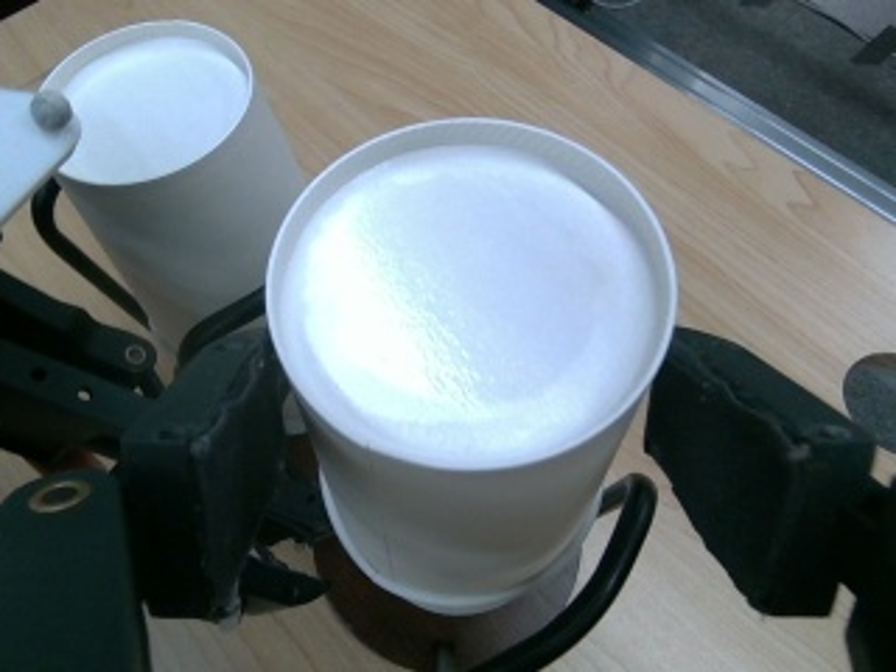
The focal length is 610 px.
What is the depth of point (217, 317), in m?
0.161
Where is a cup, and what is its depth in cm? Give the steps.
Location: (471, 287)
Opposite edges: (306, 414), (674, 295)
Apparent size = sqrt((674 - 306)^2 + (414 - 295)^2) = 387 px
Actual size ≈ 5.2 cm
Distance from the camera = focal length * actual size / apparent size = 610 * 5.2 / 387 = 8.2 cm
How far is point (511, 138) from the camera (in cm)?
9.5
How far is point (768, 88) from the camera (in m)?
1.283
